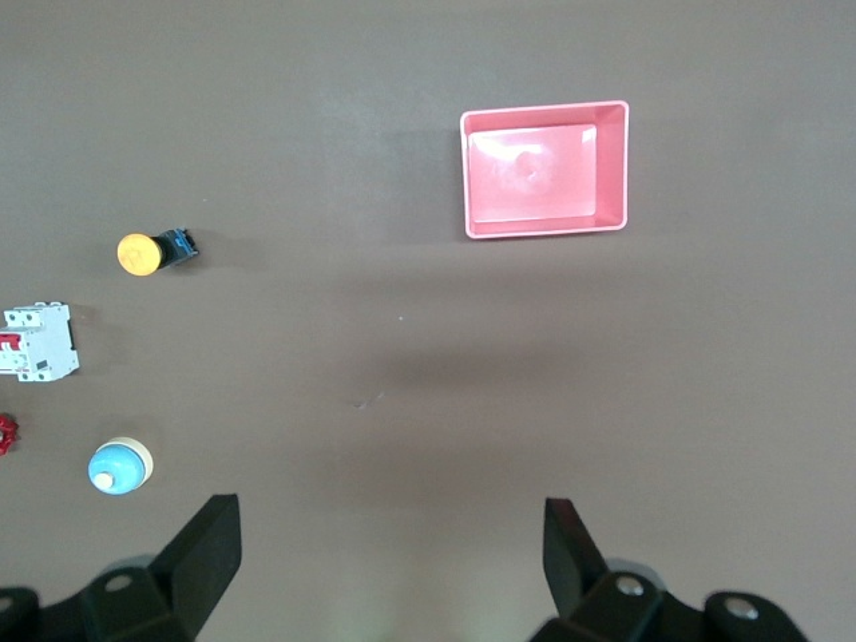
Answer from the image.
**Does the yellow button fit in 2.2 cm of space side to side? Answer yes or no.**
no

